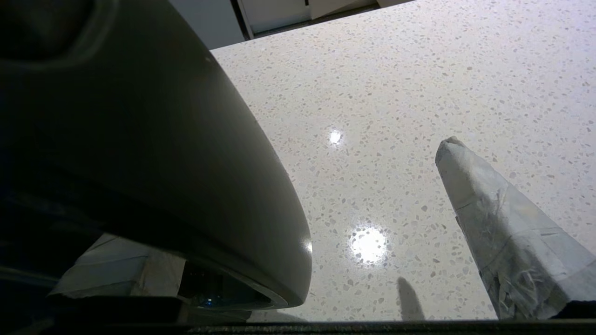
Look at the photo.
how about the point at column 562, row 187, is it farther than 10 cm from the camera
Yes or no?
yes
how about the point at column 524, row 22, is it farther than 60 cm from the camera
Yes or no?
no
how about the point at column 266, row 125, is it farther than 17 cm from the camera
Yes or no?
yes
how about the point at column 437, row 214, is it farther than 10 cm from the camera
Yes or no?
yes
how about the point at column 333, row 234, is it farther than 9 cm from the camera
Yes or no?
yes
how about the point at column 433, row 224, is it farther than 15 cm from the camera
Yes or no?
yes
